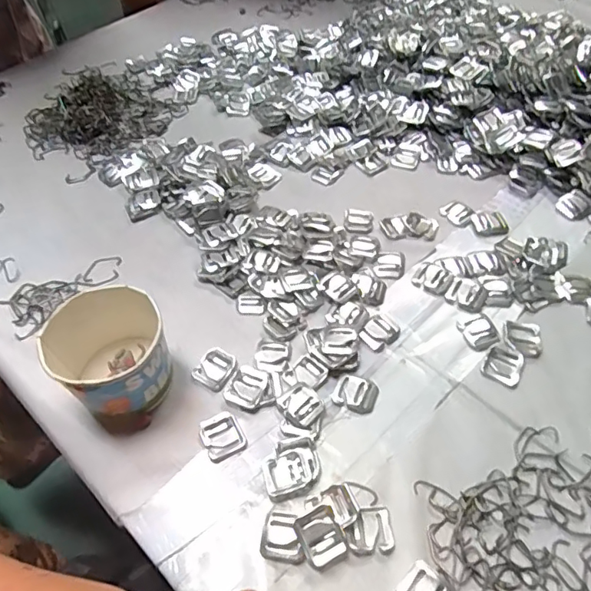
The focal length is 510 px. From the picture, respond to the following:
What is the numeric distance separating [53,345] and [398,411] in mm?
296

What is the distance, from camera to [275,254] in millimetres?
524

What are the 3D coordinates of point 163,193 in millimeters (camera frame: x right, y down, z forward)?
(-153, -118, 594)

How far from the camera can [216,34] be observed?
0.826 metres

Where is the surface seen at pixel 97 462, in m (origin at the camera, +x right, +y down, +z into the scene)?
(-0.159, 0.135, 0.412)

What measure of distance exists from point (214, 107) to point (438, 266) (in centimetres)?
40.8

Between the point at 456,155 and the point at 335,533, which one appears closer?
the point at 335,533

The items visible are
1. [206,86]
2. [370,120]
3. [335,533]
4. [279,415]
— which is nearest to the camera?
[335,533]

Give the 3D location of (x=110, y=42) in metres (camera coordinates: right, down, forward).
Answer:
(-0.317, -0.432, 0.873)

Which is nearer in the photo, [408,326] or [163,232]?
[408,326]

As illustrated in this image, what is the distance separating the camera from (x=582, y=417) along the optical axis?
40.6 cm

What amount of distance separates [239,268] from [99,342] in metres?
0.150

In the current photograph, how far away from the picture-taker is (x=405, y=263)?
1.712ft

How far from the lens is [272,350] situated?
0.460 m

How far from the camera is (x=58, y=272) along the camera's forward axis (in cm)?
53.3

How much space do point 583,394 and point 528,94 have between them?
374 millimetres

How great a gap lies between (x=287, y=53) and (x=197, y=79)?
14.3 centimetres

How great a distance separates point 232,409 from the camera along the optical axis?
1.396ft

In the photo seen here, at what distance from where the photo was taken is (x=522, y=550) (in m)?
0.349

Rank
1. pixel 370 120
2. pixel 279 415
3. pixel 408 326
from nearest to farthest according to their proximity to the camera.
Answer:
1. pixel 279 415
2. pixel 408 326
3. pixel 370 120

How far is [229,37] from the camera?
2.696 ft

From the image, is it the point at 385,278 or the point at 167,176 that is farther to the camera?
the point at 167,176

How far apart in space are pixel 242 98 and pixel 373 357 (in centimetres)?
44.7
